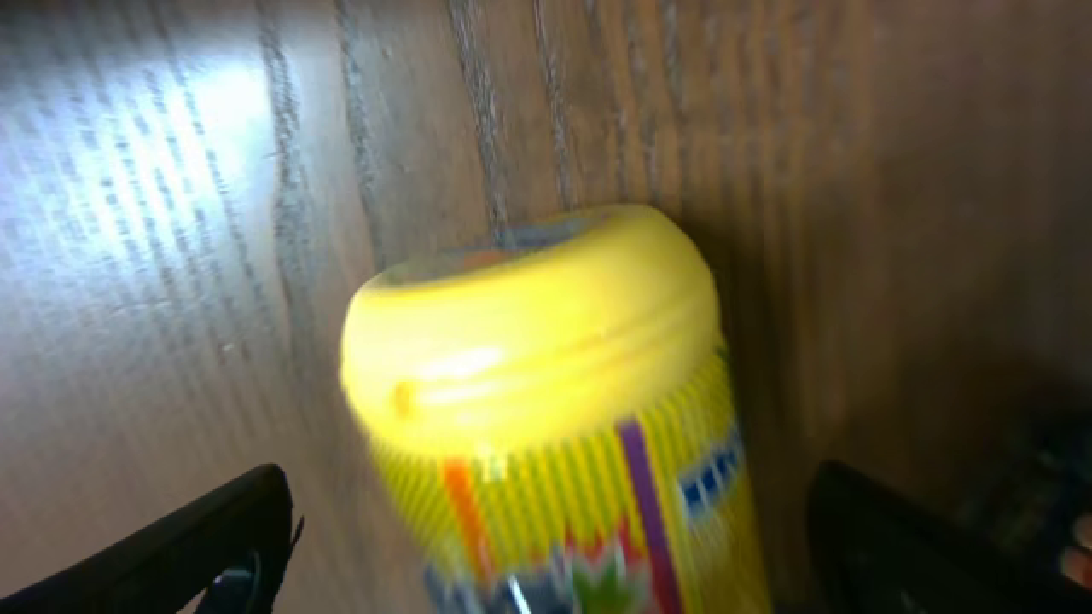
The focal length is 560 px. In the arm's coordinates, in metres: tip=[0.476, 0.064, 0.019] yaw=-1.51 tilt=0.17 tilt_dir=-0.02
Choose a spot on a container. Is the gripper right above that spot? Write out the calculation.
Container: at (536, 352)
Where the gripper would land: (539, 421)
Gap right in the image ≈ -0.001 m
Gap up in the image ≈ 0.036 m
Image right, in the arm's axes = (cos(yaw), sin(yaw)) = (cos(-1.51), sin(-1.51)) = (0.061, -0.998)
Image up, in the arm's axes = (-sin(yaw), cos(yaw)) = (0.998, 0.061)
Move = gap right × image right + gap up × image up = -0.001 × (0.061, -0.998) + 0.036 × (0.998, 0.061) = (0.036, 0.003) m
Goal = tip + move = (0.476, 0.064) + (0.036, 0.003) = (0.512, 0.067) m
Distance to move = √(0.036² + 0.003²) = 0.036 m
Lined up (within 0.02 m)? 0.036 ≥ 0.02, so no
